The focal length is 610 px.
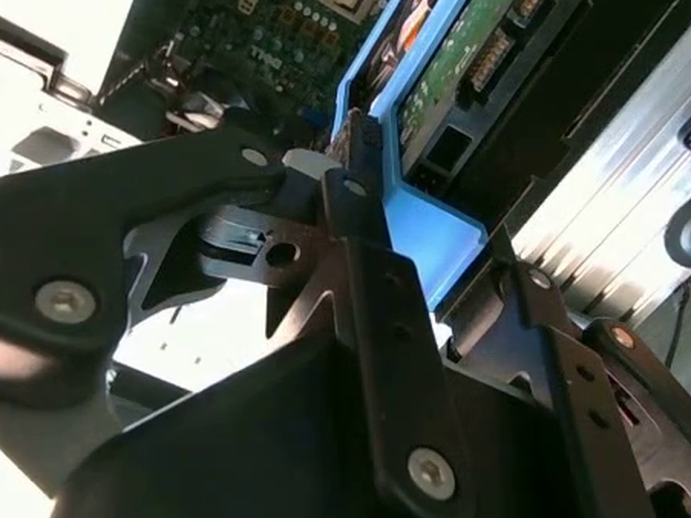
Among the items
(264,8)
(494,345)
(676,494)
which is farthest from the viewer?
(264,8)

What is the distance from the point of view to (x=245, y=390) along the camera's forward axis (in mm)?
73

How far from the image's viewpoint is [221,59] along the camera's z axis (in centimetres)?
47.5

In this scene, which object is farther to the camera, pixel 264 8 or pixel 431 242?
pixel 264 8

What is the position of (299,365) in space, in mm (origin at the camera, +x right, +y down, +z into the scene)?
(-6, 14, 79)

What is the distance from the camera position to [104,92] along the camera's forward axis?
14.22 inches

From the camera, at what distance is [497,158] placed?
0.125 metres

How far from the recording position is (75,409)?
0.069 m

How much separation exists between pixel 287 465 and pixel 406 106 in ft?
0.347

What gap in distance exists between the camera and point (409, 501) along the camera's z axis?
6.2 centimetres

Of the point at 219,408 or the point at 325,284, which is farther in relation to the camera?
the point at 325,284

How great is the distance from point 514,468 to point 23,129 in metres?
0.568

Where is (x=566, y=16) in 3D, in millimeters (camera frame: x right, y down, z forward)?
(41, -45, 108)

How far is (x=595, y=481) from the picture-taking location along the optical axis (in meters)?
0.074

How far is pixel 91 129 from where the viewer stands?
351 millimetres

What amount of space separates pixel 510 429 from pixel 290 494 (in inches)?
1.41

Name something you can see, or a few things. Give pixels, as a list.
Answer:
- disk [497,9]
